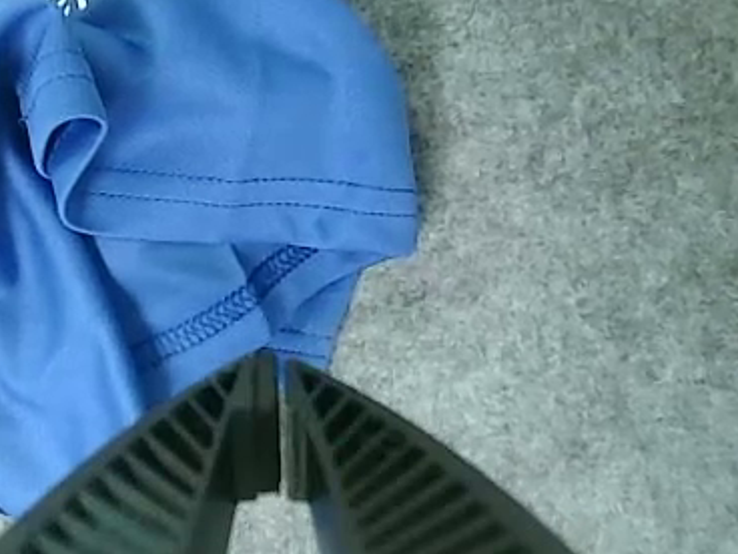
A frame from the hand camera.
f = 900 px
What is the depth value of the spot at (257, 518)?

~28.0cm.

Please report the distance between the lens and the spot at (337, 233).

~23.1cm.

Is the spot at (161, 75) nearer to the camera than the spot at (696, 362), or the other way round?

The spot at (161, 75).

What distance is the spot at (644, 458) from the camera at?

~26.9cm.

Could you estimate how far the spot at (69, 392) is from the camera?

~23.5cm.

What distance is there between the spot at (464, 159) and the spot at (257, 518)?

~12.5cm.

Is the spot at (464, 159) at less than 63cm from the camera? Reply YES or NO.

YES.

